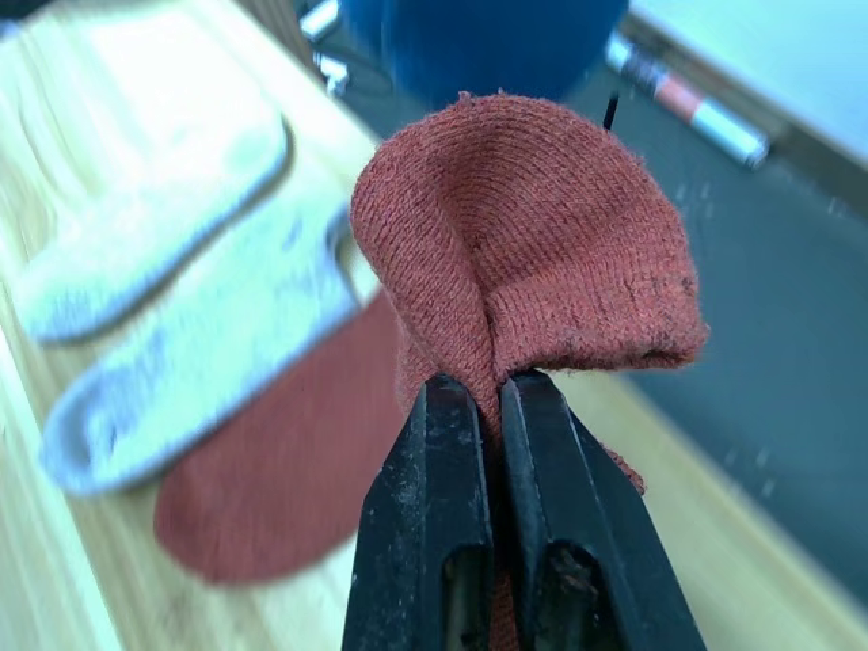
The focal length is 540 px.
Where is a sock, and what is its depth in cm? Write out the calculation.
Location: (91, 274)
Endpoints: (26, 331), (274, 111)
Size in pixels = √((274 − 26)² + (331 − 111)²) = 332 px
Real size ≈ 18.3 cm
Distance = focal length × real size ÷ size in pixels = 540 × 18.3 ÷ 332 = 29.8 cm
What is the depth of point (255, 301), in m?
0.272
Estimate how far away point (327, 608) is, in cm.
21.4
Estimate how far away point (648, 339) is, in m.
0.088
